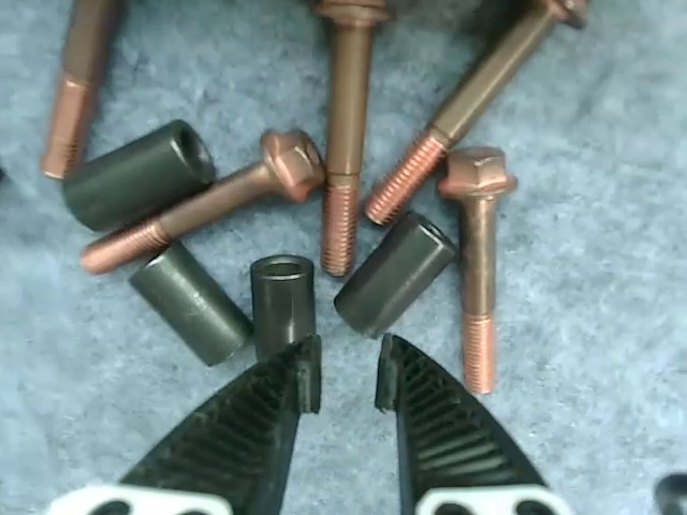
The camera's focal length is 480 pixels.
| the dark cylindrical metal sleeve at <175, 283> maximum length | 3.4 centimeters |
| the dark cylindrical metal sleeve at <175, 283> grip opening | 1.7 centimeters |
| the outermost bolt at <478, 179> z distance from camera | 11.8 centimeters |
